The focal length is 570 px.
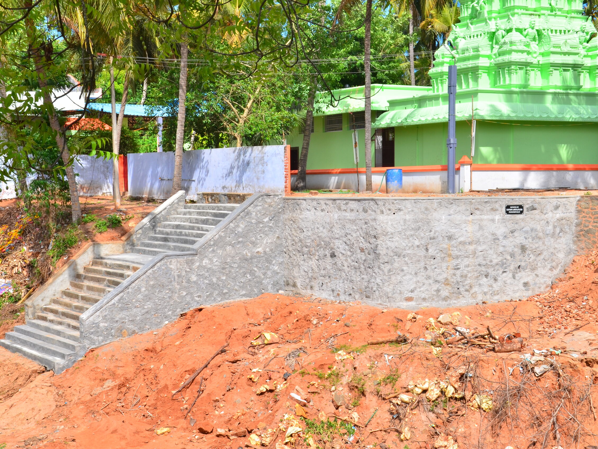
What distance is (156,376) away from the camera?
10062 mm

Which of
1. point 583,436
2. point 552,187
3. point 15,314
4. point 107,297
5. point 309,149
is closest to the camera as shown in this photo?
point 583,436

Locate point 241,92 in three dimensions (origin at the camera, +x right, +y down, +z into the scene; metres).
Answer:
(-1.78, -4.06, 17.75)

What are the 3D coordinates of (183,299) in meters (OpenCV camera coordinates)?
(-2.32, 1.51, 11.64)

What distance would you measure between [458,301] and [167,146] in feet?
46.7

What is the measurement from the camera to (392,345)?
977cm

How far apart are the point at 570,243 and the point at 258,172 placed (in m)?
7.10

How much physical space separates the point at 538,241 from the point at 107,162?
16760 millimetres

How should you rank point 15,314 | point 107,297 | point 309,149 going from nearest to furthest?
point 107,297 → point 15,314 → point 309,149

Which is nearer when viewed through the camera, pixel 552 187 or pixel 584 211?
pixel 584 211

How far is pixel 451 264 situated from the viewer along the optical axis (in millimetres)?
11191

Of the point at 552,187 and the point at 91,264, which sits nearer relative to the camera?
the point at 91,264

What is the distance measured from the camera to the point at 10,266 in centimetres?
1423

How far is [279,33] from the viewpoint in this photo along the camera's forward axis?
711 cm

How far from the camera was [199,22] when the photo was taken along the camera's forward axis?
704 centimetres

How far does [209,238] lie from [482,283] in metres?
5.60

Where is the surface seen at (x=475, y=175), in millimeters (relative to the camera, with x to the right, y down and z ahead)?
(5161, -1419, 16692)

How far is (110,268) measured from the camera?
12607mm

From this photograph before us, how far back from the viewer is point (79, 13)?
12.8 metres

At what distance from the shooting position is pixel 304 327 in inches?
439

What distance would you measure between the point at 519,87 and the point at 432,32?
13.6 metres

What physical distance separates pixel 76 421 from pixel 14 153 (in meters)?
5.07

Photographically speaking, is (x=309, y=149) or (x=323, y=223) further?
(x=309, y=149)
